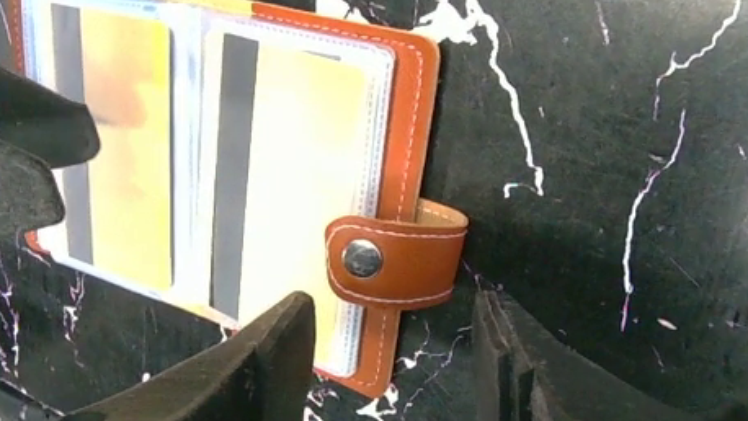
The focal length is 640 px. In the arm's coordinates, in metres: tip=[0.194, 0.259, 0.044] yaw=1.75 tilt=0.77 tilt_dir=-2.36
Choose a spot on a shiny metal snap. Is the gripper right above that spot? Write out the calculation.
Shiny metal snap: pixel (363, 258)
Where the gripper would land: (422, 284)
Error right in the image: about -0.012 m
Error up in the image: about 0.006 m
Image right, in the arm's axes = (cos(yaw), sin(yaw)) = (cos(1.75), sin(1.75)) = (-0.178, 0.984)
Image up, in the arm's axes = (-sin(yaw), cos(yaw)) = (-0.984, -0.178)
Move = error right * image right + error up * image up = -0.012 * (-0.178, 0.984) + 0.006 * (-0.984, -0.178) = (-0.004, -0.013) m
Target = tip + move = (0.194, 0.259) + (-0.004, -0.013) = (0.190, 0.246) m
Length of the move = sqrt((-0.004)^2 + (-0.013)^2) = 0.014 m
Lined up (within 0.02 m)? 0.014 < 0.02, so yes
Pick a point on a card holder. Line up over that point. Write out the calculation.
Card holder: pixel (253, 175)
Where the gripper would land: (422, 284)
Error right in the image: about -0.055 m
Error up in the image: about 0.022 m
Image right, in the arm's axes = (cos(yaw), sin(yaw)) = (cos(1.75), sin(1.75)) = (-0.178, 0.984)
Image up, in the arm's axes = (-sin(yaw), cos(yaw)) = (-0.984, -0.178)
Move = error right * image right + error up * image up = -0.055 * (-0.178, 0.984) + 0.022 * (-0.984, -0.178) = (-0.012, -0.058) m
Target = tip + move = (0.194, 0.259) + (-0.012, -0.058) = (0.182, 0.201) m
Length of the move = sqrt((-0.012)^2 + (-0.058)^2) = 0.059 m
Lined up before moving (within 0.02 m)? 0.059 >= 0.02, so no
